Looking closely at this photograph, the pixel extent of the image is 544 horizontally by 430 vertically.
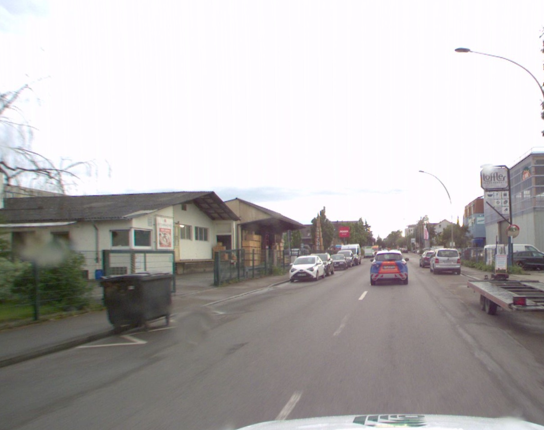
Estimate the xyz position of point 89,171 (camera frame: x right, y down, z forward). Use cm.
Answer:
(-495, -117, 1445)

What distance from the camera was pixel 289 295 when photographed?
647 inches

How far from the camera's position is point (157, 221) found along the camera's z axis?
31658 mm

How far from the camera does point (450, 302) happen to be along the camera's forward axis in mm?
11478

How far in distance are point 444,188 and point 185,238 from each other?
26.2 metres

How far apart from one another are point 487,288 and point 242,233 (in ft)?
134

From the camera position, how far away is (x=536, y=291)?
9.27 metres

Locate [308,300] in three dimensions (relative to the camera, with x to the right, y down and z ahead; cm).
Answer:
(124, 276, 1427)

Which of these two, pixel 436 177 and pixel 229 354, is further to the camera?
pixel 436 177

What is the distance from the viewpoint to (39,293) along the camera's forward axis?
13788 millimetres

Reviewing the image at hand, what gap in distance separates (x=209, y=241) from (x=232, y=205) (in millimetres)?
6533

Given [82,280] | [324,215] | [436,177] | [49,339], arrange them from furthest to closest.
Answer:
[324,215]
[436,177]
[82,280]
[49,339]

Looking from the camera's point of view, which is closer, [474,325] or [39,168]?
[474,325]

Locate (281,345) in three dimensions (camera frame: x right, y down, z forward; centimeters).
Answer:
(19, 215, 732)

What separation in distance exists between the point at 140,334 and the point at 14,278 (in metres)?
7.25

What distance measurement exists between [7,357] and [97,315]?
4.74m

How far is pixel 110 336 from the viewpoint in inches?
409

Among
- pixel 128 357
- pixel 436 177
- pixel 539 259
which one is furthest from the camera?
pixel 436 177

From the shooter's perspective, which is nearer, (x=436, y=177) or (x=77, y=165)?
(x=77, y=165)

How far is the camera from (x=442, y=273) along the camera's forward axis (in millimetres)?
25959

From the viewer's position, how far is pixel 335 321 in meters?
9.52

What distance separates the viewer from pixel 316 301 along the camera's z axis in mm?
13841

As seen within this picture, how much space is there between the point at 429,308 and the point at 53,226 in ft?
85.2
